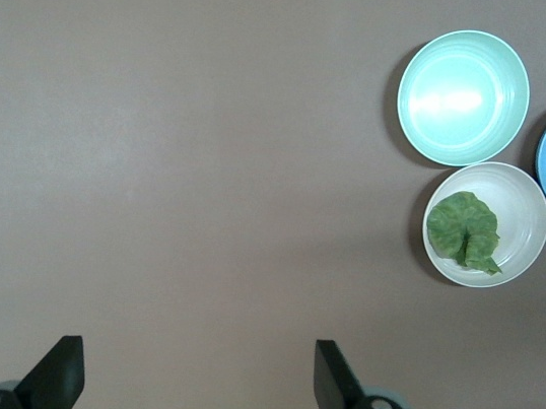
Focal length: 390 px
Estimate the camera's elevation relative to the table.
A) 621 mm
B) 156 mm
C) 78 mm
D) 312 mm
A
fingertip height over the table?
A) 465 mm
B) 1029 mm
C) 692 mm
A
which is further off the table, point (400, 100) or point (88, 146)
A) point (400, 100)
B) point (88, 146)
A
